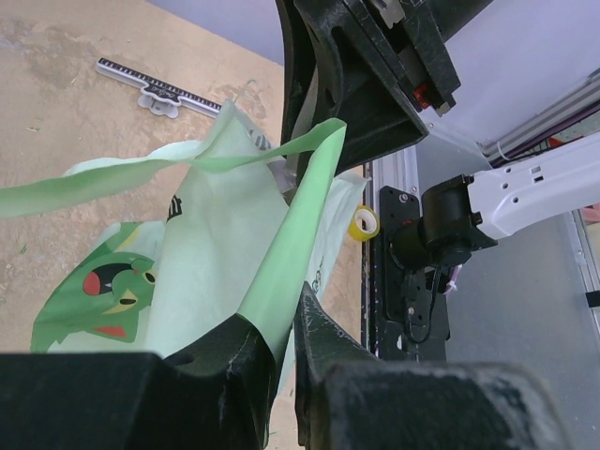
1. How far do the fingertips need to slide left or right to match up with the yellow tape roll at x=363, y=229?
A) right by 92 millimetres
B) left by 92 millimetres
A)
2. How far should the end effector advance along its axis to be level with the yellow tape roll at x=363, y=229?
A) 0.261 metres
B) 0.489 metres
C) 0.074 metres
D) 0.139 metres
A)
